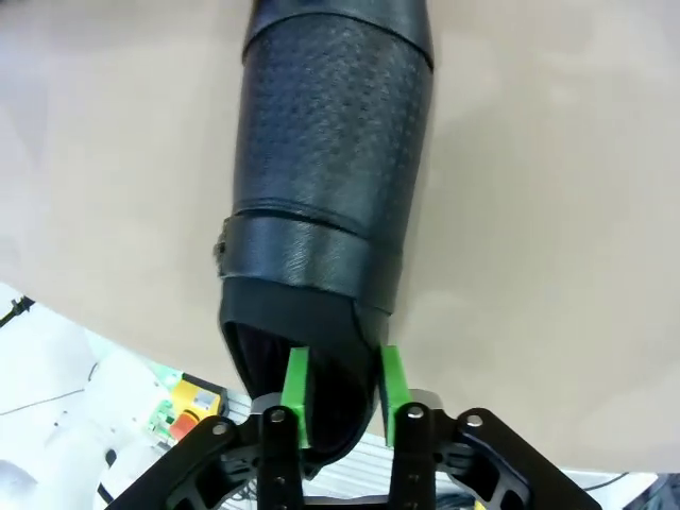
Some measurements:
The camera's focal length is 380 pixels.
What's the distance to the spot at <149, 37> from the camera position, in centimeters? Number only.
18.2
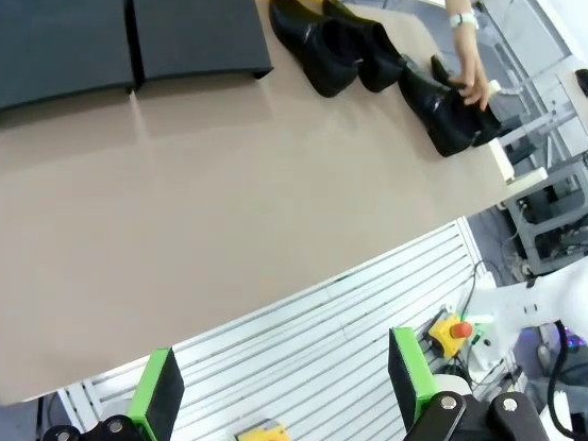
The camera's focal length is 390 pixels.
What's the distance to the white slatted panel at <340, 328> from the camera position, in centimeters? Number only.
75.1
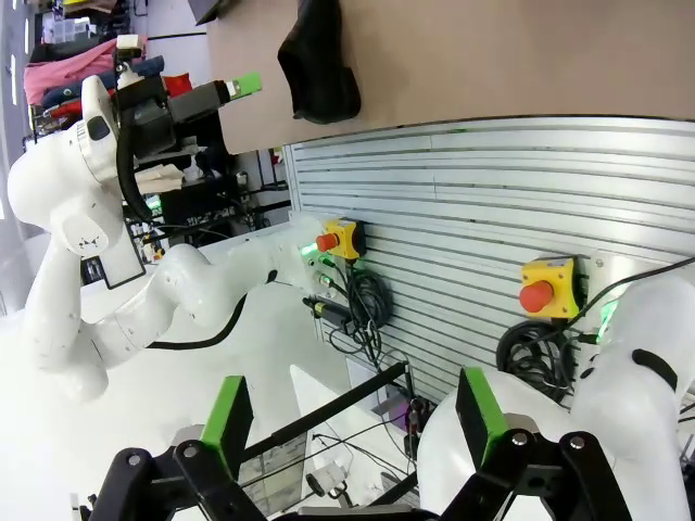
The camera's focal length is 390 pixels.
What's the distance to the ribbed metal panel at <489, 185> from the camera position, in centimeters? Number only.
59.5
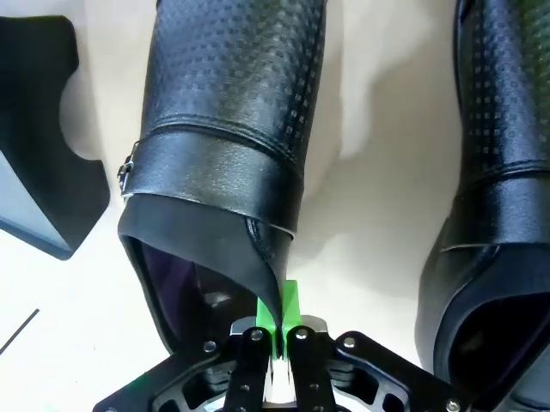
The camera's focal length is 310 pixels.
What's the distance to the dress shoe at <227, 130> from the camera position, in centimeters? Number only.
9.6
